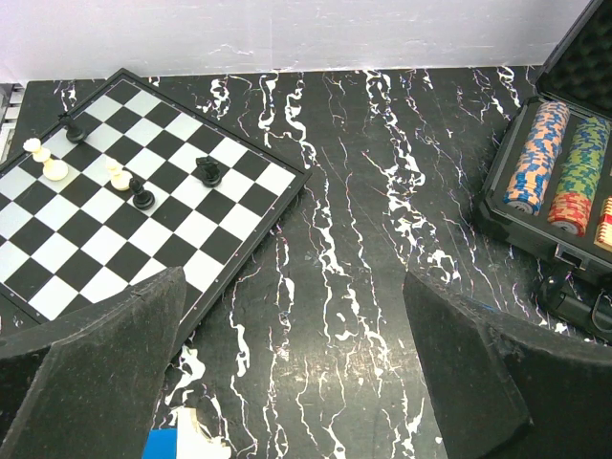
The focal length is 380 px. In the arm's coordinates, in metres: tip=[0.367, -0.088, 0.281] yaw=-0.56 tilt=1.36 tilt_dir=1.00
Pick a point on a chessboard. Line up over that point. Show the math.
Chessboard: at (77, 243)
Spot straight below the gripper: (279, 371)
Error right in the image ~ -0.225 m
Error up in the image ~ 0.126 m
Image right, in the arm's axes = (cos(yaw), sin(yaw)) = (cos(-0.56), sin(-0.56)) = (0.847, -0.531)
Image up, in the arm's axes = (-sin(yaw), cos(yaw)) = (0.531, 0.847)
Move = error right * image right + error up * image up = -0.225 * (0.847, -0.531) + 0.126 * (0.531, 0.847) = (-0.124, 0.226) m
Target = tip + move = (0.367, -0.088) + (-0.124, 0.226) = (0.243, 0.138) m
Length of the move = sqrt((-0.124)**2 + 0.226**2) = 0.258 m
Lined up to begin with (within 0.02 m)? 0.258 >= 0.02, so no
